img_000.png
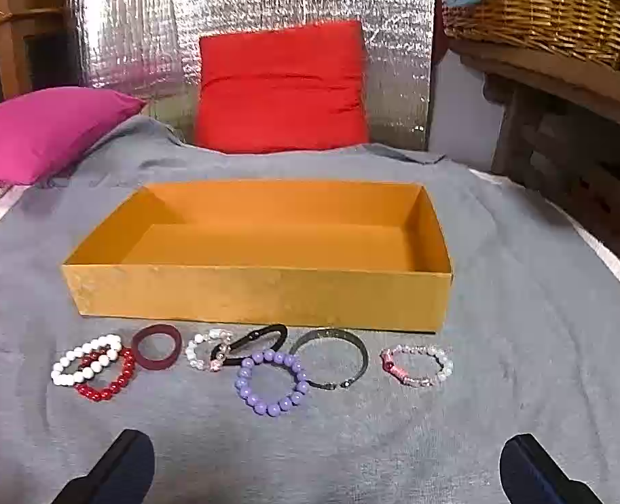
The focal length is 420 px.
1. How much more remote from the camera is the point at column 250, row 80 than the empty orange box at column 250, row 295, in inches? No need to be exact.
23 inches
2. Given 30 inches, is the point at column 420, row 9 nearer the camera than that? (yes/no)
no
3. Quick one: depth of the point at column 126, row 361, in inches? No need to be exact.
13 inches
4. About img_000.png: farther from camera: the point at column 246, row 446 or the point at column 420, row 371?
the point at column 420, row 371
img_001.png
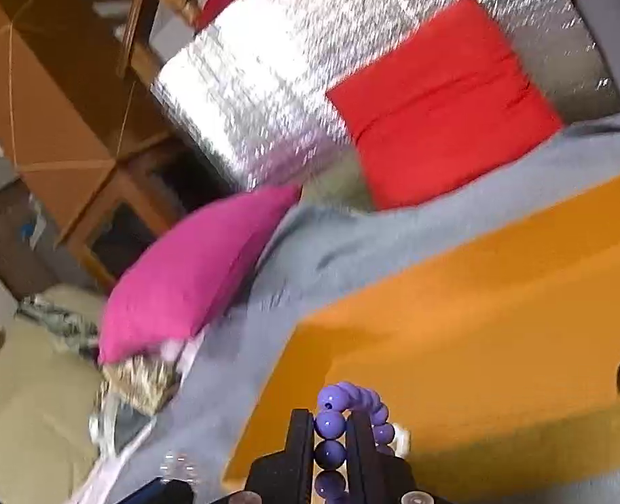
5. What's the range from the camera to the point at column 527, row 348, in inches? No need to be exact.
11 inches
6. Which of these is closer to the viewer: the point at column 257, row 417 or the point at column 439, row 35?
the point at column 257, row 417
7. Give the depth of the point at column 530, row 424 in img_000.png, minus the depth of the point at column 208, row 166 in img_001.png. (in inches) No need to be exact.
-34 inches
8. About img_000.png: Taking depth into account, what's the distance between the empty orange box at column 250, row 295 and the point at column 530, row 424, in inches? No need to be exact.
10 inches
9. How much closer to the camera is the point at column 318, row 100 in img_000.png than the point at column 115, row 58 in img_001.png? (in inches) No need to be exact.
7 inches
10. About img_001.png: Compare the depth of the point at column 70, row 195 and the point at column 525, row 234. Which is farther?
the point at column 70, row 195
